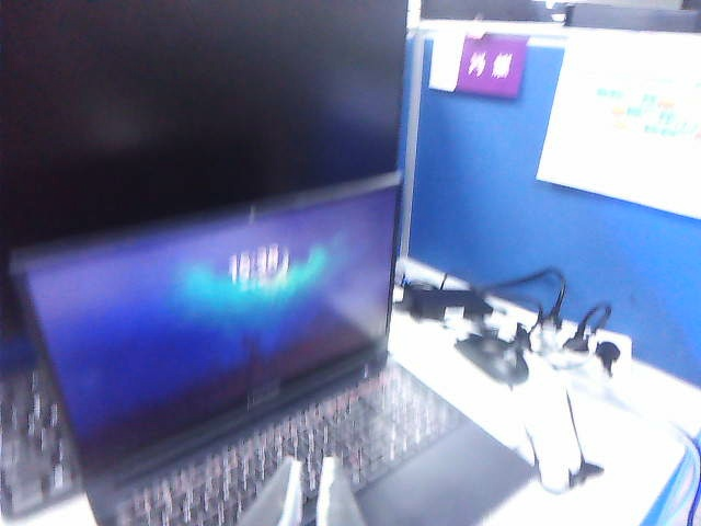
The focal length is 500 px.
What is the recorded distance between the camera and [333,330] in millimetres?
566

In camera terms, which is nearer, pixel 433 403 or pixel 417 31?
pixel 433 403

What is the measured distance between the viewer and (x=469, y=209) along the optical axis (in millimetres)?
895

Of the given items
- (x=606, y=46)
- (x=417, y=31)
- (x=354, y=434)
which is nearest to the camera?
(x=354, y=434)

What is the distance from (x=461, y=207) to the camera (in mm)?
906

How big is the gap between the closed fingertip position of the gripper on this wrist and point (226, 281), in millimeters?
369

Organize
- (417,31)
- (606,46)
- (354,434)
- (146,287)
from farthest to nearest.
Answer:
(417,31), (606,46), (354,434), (146,287)

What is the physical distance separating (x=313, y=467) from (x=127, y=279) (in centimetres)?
24.2

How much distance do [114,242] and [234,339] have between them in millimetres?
153

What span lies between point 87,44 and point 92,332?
23.0 centimetres

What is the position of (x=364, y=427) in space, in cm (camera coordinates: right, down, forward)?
(0.5, 17.1, 52.1)

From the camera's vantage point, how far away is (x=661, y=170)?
65.1 cm

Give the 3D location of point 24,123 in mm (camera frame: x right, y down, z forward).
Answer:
(-265, -112, 395)

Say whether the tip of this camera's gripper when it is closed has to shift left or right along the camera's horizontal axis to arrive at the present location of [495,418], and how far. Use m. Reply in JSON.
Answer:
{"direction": "right", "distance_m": 0.163}

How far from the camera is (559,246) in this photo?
0.788 m

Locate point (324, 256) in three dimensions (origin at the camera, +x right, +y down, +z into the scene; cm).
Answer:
(-3.6, -0.8, 51.1)

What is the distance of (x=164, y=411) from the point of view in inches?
18.19

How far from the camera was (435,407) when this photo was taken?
55.4cm

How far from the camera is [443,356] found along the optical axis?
658mm

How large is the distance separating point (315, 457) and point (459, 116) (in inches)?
23.96

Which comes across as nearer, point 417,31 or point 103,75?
point 103,75

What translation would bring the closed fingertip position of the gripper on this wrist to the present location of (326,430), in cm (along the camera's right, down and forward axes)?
(-2.5, 13.4, 42.1)

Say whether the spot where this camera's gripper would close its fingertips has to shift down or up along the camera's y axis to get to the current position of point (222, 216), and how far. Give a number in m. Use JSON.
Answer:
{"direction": "up", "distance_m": 0.078}

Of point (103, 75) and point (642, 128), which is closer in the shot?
point (103, 75)

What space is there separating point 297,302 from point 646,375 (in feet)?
1.680

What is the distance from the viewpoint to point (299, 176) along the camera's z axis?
601 mm

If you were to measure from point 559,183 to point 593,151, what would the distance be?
0.223 feet
